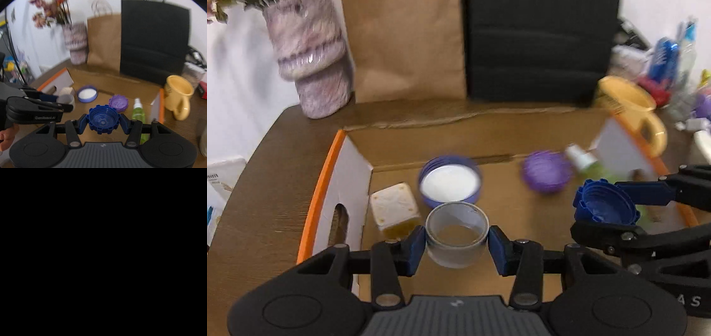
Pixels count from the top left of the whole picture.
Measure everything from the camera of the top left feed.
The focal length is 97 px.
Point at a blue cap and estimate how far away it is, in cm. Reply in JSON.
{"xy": [104, 119], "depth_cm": 13.6}
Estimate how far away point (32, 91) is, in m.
0.161
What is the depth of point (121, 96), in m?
0.276
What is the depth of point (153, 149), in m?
0.046
